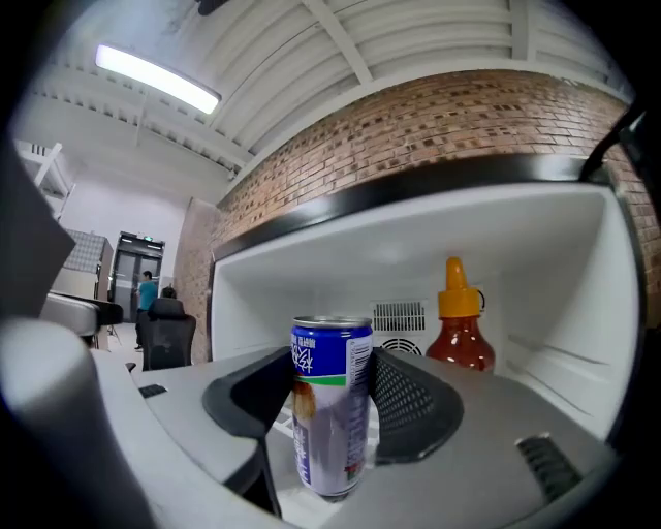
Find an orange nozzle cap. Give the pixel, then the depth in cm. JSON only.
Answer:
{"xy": [459, 303], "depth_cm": 9.4}

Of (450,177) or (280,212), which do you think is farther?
(280,212)

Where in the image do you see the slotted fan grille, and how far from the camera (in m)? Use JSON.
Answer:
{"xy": [398, 316], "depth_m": 0.254}

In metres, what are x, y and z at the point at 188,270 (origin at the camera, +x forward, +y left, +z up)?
(2.380, 2.761, -0.050)

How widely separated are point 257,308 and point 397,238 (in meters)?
0.21

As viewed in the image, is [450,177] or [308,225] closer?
[450,177]

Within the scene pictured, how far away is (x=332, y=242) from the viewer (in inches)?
3.97

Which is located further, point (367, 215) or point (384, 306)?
point (384, 306)

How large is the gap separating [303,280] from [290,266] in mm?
60

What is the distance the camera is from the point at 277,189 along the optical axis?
1.03 metres

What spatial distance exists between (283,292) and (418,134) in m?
0.87

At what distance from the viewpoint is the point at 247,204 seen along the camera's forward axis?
1265 millimetres

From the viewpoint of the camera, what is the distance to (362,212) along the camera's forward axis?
0.08 metres

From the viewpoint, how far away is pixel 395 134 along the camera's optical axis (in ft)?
1.98

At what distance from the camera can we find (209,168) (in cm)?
153.5

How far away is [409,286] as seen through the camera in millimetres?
248

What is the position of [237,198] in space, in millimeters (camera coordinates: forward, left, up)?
(1451, 1023, 740)

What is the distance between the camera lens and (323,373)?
3.02 inches

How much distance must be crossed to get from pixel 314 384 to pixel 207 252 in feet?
7.73
